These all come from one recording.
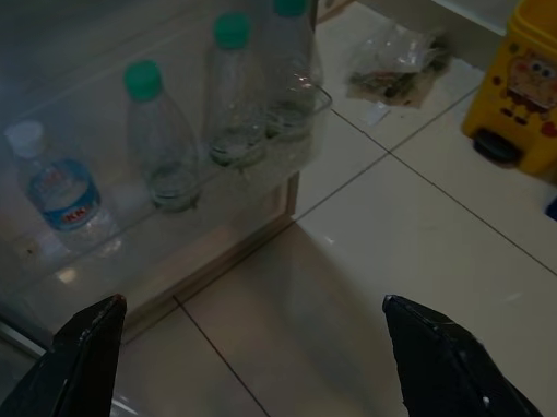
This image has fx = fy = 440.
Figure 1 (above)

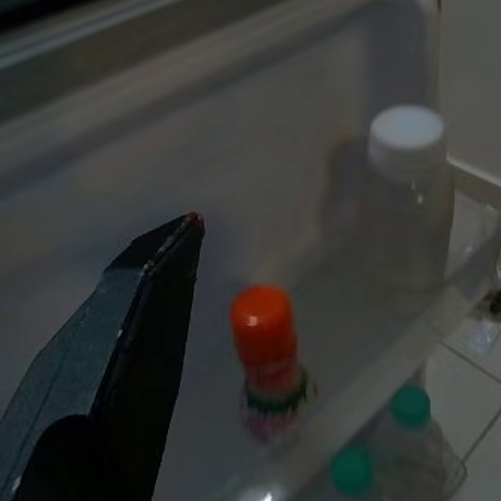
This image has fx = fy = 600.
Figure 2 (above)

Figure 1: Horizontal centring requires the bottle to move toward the right.
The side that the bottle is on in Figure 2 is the right.
